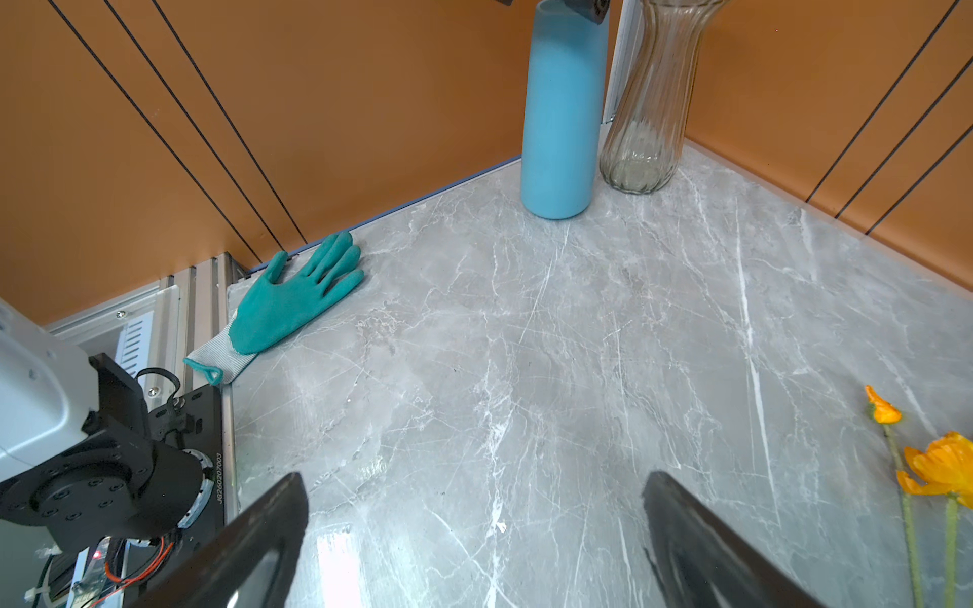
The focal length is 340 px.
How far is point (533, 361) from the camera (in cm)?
35.1
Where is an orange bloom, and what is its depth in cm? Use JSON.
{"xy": [880, 412], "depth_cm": 27.1}
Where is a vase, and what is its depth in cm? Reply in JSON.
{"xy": [643, 144], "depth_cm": 43.6}
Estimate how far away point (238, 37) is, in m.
0.37
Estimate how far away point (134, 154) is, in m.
0.39
